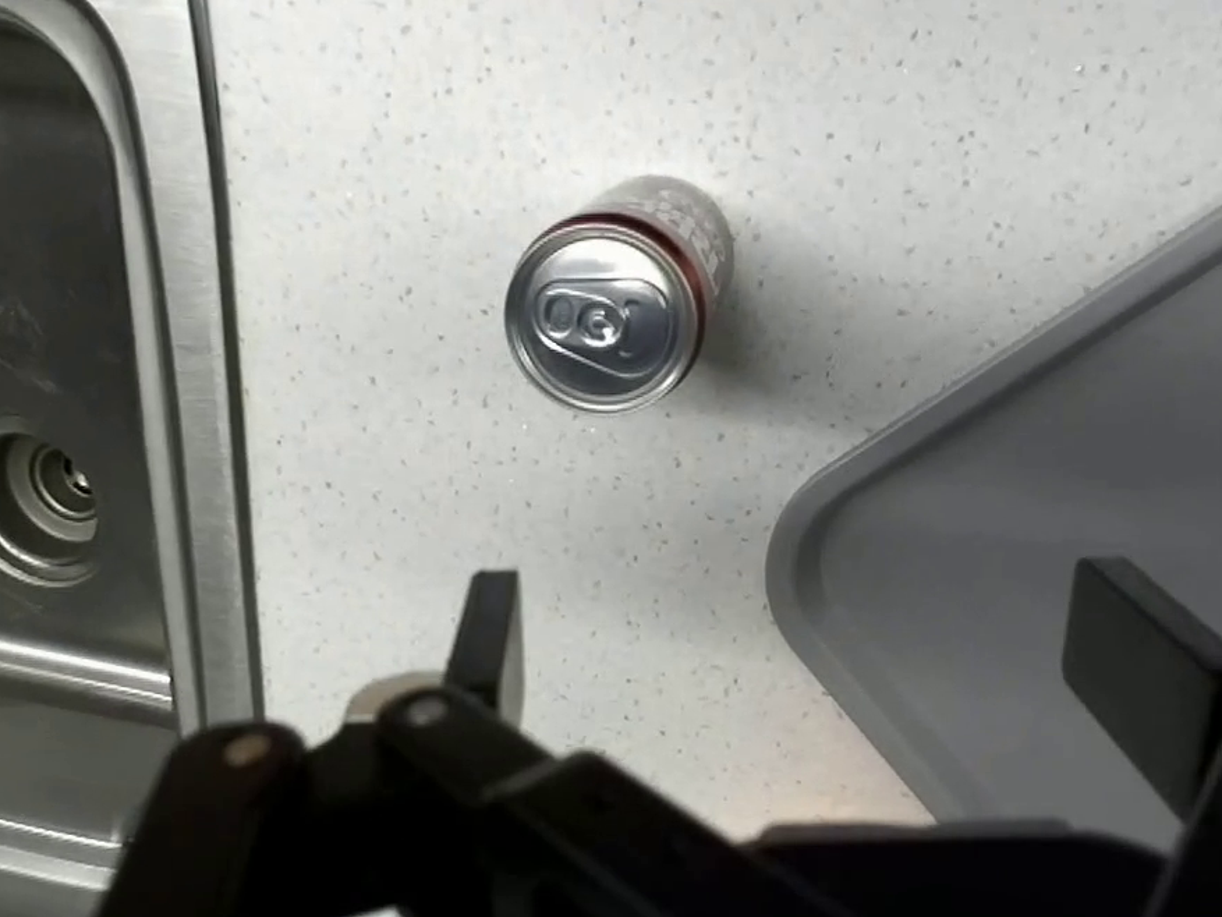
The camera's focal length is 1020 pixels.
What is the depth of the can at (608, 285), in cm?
27.4
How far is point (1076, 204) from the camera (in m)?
0.34
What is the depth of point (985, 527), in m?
0.39
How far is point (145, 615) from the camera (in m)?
0.65
